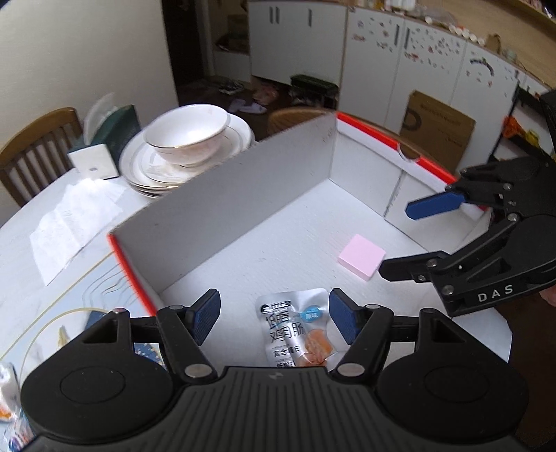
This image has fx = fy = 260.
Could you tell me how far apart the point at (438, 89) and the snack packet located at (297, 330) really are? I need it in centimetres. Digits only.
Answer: 169.0
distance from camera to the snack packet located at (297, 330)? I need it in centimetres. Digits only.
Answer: 21.5
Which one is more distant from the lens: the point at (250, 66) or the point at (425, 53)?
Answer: point at (250, 66)
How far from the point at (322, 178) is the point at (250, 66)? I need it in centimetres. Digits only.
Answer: 242.7
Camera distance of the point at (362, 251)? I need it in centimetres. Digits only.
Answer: 27.5
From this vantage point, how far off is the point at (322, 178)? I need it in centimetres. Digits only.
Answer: 35.1
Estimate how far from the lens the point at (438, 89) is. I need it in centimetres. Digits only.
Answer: 119.0
